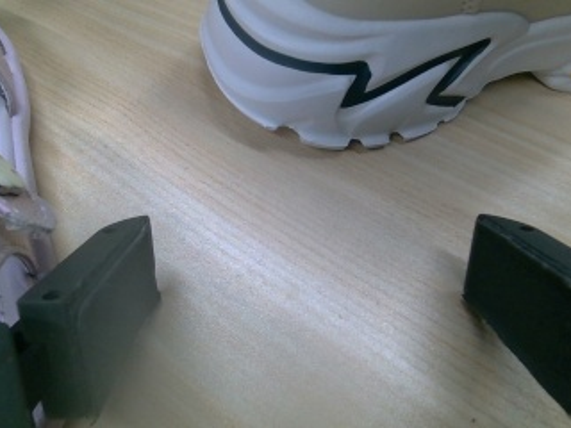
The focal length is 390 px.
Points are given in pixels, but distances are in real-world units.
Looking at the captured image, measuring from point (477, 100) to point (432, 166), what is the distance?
0.111 feet

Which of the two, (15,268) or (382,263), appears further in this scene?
(382,263)

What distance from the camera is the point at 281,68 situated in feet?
0.340

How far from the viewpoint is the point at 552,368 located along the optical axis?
68mm

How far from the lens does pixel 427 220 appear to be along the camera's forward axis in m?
0.113

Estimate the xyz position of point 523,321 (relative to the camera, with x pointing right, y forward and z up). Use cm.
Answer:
(4.5, 7.4, -2.0)

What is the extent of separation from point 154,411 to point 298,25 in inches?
3.93

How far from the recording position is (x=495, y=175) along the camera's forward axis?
0.394 ft

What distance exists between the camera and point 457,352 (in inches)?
3.81

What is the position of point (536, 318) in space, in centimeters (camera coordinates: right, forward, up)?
(4.6, 7.1, -1.9)

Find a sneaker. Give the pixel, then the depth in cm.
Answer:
[397, 72], 10.5 cm

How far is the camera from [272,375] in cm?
9.4

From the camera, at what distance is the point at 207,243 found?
0.361ft

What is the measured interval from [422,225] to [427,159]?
0.93 inches

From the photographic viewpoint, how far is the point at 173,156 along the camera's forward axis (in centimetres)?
12.4

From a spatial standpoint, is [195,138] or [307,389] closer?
[307,389]

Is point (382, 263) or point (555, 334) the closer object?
point (555, 334)

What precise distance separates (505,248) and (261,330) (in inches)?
2.32
